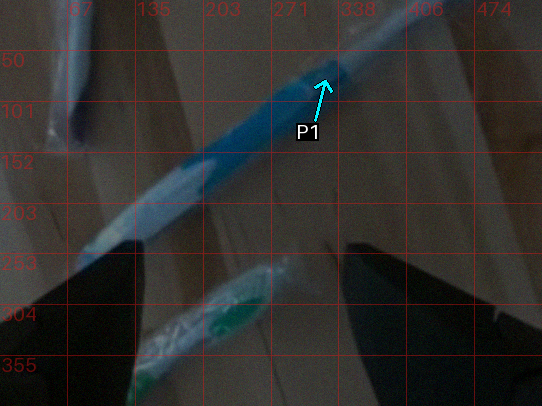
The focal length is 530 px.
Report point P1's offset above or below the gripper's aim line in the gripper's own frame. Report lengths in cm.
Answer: 2.9 cm up
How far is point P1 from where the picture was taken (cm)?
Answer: 16.3 cm
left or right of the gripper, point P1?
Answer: Right
